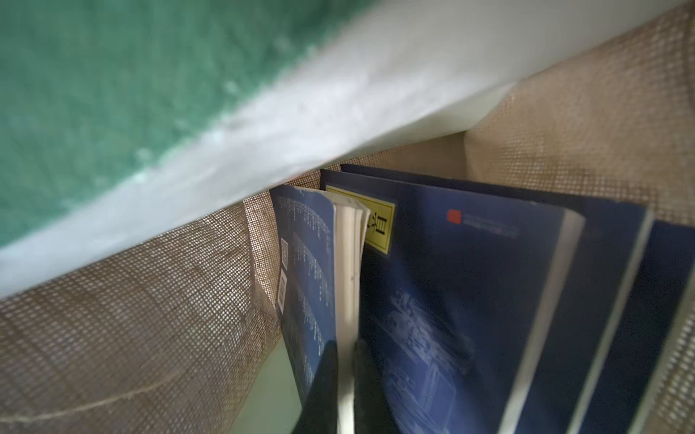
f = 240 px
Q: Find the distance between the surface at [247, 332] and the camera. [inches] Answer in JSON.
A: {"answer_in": 6.9}
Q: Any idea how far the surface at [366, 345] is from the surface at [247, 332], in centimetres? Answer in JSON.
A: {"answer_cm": 11.8}
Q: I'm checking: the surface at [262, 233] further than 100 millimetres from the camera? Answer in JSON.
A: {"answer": true}
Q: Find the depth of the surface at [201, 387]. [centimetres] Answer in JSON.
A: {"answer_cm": 13.4}
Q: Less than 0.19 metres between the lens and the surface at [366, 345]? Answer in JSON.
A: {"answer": true}
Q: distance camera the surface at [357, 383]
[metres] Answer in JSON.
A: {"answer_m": 0.075}
